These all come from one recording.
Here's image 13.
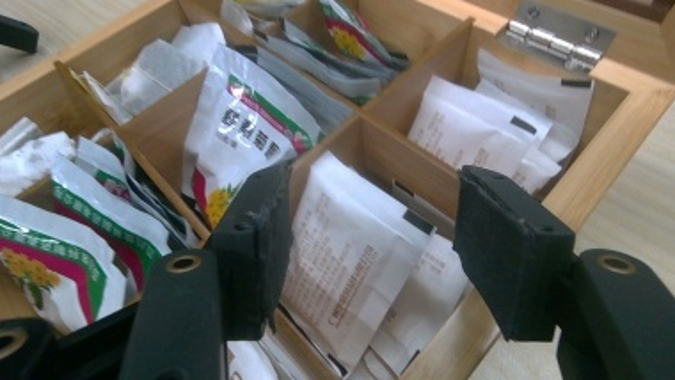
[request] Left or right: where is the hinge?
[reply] Right
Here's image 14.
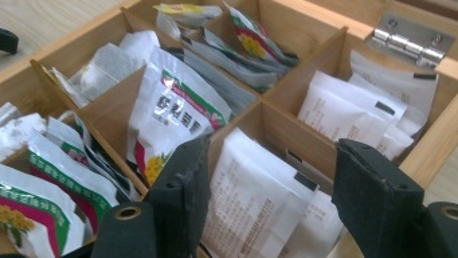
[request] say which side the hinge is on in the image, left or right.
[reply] Right
